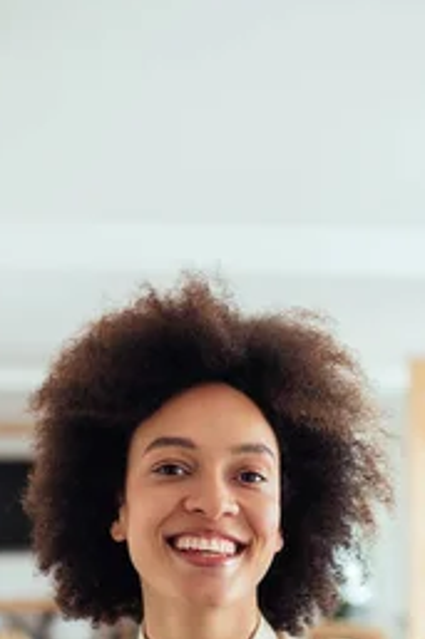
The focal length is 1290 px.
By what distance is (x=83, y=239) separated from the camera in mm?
3329

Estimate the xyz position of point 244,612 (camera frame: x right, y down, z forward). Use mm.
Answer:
(32, 292, 1261)

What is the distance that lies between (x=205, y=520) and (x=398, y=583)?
7.85 meters

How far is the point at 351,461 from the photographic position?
55.3 inches

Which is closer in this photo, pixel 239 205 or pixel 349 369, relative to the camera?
pixel 349 369

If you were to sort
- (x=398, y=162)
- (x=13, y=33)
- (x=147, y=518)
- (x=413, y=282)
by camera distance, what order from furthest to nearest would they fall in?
(x=413, y=282)
(x=398, y=162)
(x=13, y=33)
(x=147, y=518)

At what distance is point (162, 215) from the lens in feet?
10.8

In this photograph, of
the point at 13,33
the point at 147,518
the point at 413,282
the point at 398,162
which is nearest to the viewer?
the point at 147,518

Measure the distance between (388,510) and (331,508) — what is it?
0.07m

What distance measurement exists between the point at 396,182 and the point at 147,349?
1.78m

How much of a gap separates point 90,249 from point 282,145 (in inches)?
30.8

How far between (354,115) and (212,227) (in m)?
0.94

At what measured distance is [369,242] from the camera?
11.2 ft

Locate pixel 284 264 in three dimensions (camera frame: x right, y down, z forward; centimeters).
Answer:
(19, -14, 338)

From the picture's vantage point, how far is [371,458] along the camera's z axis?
4.66 feet

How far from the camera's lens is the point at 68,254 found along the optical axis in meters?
3.32

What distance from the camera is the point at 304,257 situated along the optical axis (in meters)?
3.40

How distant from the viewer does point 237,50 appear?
2.15 meters

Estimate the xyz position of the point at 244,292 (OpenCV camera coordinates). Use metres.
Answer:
(0.09, -0.08, 3.73)

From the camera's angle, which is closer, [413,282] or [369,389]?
[369,389]

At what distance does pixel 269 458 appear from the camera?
1.27 m

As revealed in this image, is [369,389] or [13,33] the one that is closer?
[369,389]

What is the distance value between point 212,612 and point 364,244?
2276 millimetres
